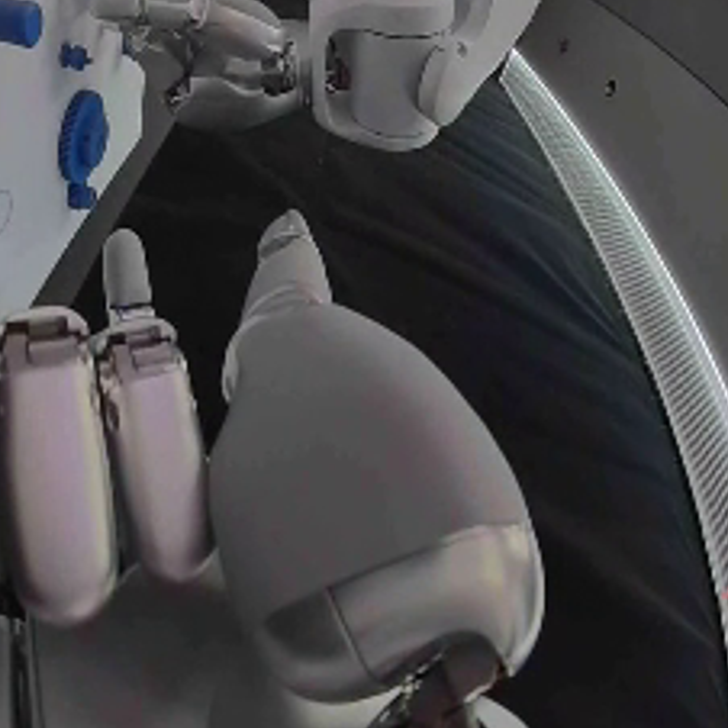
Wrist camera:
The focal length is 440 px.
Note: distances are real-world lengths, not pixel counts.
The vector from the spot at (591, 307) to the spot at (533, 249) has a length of 0.29 m.
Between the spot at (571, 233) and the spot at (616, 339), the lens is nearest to the spot at (616, 339).
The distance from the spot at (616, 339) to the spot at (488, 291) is 0.66 m.
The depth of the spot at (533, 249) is 1.62 m.
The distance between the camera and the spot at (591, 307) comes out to 1.60 m.
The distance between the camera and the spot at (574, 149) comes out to 2.14 m.
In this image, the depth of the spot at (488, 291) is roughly 1.32 m.
